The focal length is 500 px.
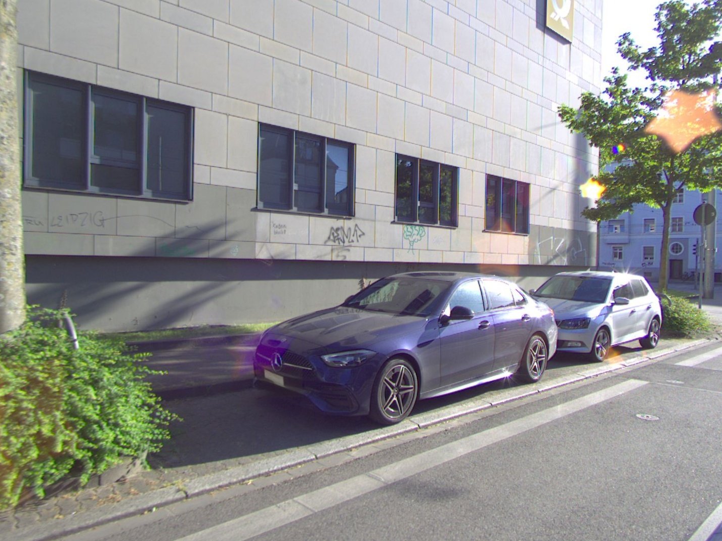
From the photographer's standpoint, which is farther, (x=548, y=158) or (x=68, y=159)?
(x=548, y=158)

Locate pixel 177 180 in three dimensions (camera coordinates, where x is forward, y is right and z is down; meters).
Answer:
(8.79, -3.27, -1.54)

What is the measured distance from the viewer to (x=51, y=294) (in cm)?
751

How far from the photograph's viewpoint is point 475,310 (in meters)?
6.00

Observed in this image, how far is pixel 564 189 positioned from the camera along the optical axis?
18.3m

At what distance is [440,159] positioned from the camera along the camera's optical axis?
1355 cm

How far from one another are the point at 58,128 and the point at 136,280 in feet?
8.40

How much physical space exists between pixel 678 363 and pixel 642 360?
53 centimetres

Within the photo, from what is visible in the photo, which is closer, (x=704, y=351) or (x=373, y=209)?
(x=704, y=351)

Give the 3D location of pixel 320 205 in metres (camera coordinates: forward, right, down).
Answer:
(10.91, -0.90, -1.37)

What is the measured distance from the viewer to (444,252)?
541 inches

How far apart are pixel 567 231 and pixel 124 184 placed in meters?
15.3

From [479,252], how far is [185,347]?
9.79 meters

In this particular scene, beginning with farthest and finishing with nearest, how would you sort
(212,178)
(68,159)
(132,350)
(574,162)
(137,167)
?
1. (574,162)
2. (212,178)
3. (137,167)
4. (68,159)
5. (132,350)

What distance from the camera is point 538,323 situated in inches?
270

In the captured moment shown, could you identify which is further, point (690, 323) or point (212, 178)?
point (690, 323)

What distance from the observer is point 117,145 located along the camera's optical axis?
8.07 meters

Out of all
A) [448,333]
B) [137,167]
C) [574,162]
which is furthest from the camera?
[574,162]

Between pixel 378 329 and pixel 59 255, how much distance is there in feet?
18.2

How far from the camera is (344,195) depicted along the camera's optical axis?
11548 millimetres

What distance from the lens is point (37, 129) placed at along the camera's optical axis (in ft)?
23.9

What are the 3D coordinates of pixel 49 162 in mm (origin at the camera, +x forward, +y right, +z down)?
(7409, -4716, -1573)

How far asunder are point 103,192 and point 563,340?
7870 mm
